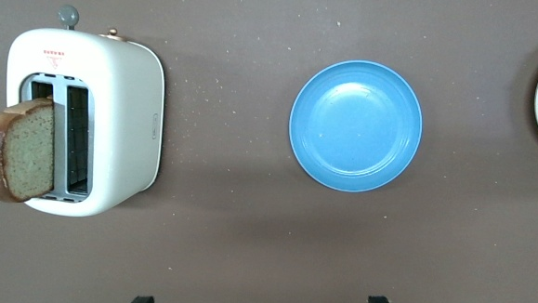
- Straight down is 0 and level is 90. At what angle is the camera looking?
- approximately 10 deg
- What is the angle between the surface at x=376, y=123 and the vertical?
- approximately 88 deg
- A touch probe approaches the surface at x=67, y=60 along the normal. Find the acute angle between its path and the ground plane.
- approximately 86 deg
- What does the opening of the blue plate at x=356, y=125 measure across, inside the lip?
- approximately 19 centimetres
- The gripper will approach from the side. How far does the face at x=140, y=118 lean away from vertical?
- approximately 0 deg
